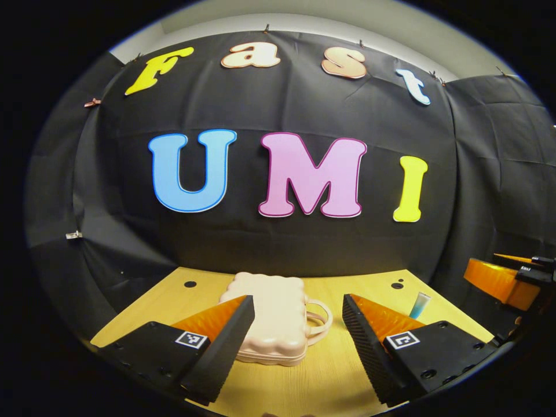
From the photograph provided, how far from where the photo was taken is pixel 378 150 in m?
0.589

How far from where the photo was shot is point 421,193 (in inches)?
24.22

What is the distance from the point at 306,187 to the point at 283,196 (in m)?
0.082

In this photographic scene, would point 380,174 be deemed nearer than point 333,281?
Yes

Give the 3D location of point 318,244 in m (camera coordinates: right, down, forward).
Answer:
(0.150, 0.154, 0.678)

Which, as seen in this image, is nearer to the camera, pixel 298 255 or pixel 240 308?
pixel 240 308

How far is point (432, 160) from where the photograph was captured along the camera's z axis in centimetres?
58.8

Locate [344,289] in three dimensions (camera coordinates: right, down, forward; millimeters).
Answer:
(252, 364, 644)

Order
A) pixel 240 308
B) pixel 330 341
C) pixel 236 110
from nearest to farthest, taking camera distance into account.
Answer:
1. pixel 240 308
2. pixel 330 341
3. pixel 236 110

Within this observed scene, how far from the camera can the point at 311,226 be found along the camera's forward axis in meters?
0.649

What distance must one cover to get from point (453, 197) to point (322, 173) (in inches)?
27.44

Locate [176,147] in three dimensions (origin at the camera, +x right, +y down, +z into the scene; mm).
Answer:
(-373, -245, 574)

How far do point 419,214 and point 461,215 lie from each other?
30.2 centimetres

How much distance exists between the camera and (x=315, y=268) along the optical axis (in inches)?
28.82

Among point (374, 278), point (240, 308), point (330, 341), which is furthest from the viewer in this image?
point (374, 278)

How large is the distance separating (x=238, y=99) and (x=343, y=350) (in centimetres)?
94.2

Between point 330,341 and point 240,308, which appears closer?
point 240,308

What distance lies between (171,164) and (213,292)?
55.7 cm

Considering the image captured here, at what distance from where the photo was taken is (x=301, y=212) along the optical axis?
63.2 cm

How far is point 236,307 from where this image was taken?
118 mm

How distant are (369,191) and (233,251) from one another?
57.5 centimetres

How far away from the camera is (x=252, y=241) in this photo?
2.240 ft

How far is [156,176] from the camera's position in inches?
23.28
